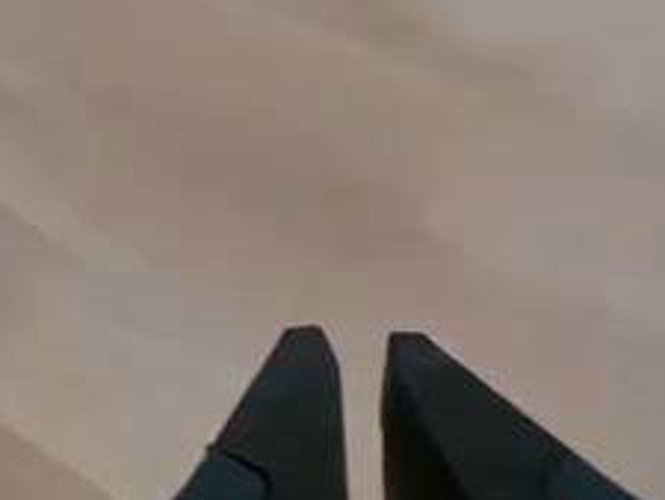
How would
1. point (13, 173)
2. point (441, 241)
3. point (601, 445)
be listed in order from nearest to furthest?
1. point (601, 445)
2. point (441, 241)
3. point (13, 173)

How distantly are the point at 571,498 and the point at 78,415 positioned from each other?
17.4 cm

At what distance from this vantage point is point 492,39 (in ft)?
0.833

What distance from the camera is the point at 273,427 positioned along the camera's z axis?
0.080 m

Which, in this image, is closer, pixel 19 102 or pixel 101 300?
pixel 101 300

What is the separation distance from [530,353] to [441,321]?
21 millimetres

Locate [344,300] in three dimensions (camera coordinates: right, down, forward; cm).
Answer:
(0.2, 1.2, 22.7)

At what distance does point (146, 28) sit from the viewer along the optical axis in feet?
0.907

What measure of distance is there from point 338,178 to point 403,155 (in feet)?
0.056

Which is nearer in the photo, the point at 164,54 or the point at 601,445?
the point at 601,445

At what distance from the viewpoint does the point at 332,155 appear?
9.69 inches

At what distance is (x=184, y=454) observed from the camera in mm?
217

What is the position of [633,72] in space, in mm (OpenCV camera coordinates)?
(74, -44, 242)

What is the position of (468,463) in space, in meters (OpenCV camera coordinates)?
(0.010, 0.016, 0.076)

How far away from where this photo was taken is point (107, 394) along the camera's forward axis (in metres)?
0.227

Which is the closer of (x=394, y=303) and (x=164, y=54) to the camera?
(x=394, y=303)

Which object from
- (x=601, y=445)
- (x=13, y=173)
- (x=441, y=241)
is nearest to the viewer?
(x=601, y=445)

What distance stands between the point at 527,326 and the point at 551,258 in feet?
0.058

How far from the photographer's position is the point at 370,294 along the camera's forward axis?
227mm

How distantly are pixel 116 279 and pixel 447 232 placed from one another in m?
0.083

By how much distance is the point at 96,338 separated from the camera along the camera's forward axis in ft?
0.767

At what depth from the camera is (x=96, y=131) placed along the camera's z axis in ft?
0.861

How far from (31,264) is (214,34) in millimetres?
82
